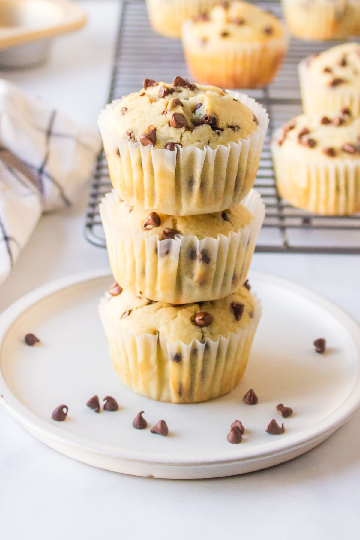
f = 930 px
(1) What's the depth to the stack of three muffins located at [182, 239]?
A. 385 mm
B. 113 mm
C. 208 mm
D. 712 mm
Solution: A
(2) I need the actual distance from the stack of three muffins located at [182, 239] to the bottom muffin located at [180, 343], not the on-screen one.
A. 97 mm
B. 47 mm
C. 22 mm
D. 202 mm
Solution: B
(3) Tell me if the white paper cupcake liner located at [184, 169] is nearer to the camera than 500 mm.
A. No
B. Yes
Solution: B
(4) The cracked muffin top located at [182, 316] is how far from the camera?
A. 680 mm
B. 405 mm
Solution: B
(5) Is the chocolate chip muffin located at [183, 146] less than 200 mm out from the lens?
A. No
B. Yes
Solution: A
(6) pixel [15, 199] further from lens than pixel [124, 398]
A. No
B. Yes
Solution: B
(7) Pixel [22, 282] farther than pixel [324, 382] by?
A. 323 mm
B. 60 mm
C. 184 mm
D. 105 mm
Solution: D
